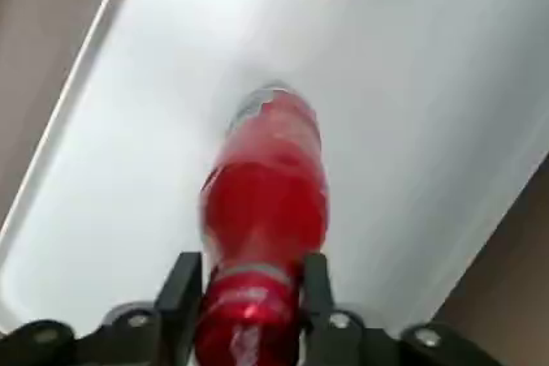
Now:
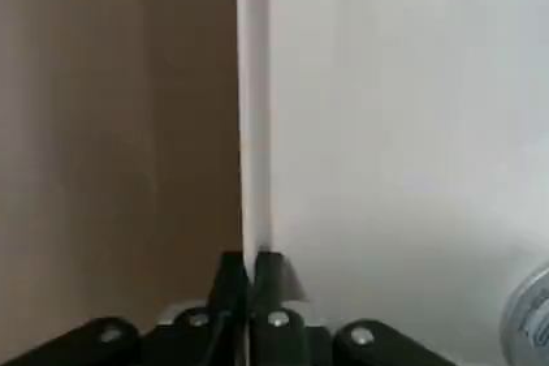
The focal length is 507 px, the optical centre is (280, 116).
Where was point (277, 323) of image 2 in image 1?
on the gripper
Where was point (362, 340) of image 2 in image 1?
on the gripper
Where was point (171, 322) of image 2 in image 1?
on the gripper
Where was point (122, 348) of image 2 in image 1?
on the gripper
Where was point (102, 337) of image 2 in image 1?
on the gripper
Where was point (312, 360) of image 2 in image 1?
on the gripper
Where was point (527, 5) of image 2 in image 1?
out of view
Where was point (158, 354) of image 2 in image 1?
on the gripper
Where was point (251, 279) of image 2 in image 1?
on the gripper
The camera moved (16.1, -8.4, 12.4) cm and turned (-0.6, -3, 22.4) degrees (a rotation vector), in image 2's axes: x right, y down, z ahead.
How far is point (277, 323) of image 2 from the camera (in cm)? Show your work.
In image 1: it moves with the camera, so can't triangulate
Estimated depth ≈ 10.7 cm
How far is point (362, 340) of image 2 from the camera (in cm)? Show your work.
In image 1: it moves with the camera, so can't triangulate
Estimated depth ≈ 10.1 cm
